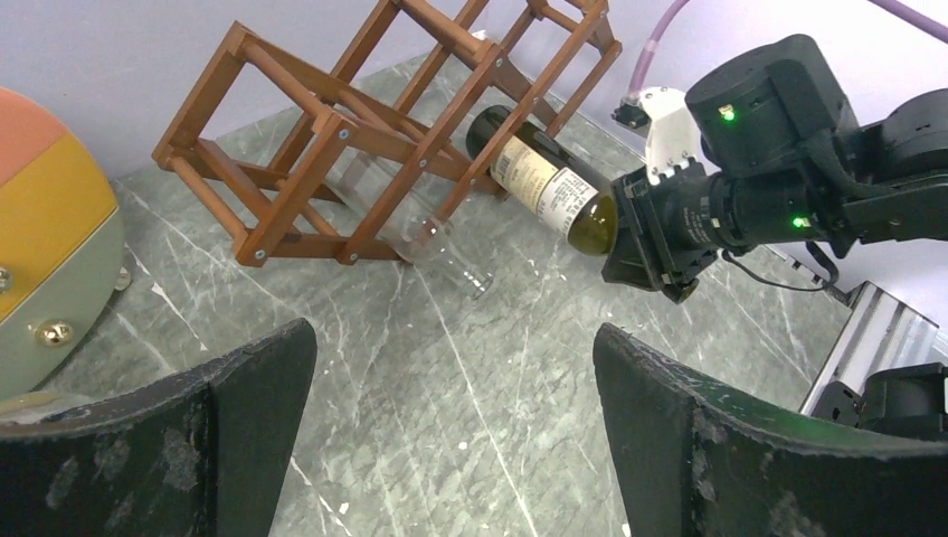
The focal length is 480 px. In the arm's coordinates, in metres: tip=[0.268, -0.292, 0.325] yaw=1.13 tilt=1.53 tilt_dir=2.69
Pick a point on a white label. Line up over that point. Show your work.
White label: pixel (555, 192)
Spot straight below the gripper: (402, 515)
Error right in the image ≈ 0.117 m
Error up in the image ≈ 0.265 m
Image right, in the arm's axes = (cos(yaw), sin(yaw)) = (cos(1.13), sin(1.13)) = (0.427, 0.904)
Image up, in the arm's axes = (-sin(yaw), cos(yaw)) = (-0.904, 0.427)
Move = error right · image right + error up · image up = 0.117 · (0.427, 0.904) + 0.265 · (-0.904, 0.427) = (-0.190, 0.219) m
New position = tip + move = (0.268, -0.292) + (-0.190, 0.219) = (0.078, -0.073) m
Length of the move = √((-0.190)² + 0.219²) = 0.290 m
Lined up already (within 0.02 m)? 0.290 ≥ 0.02, so no
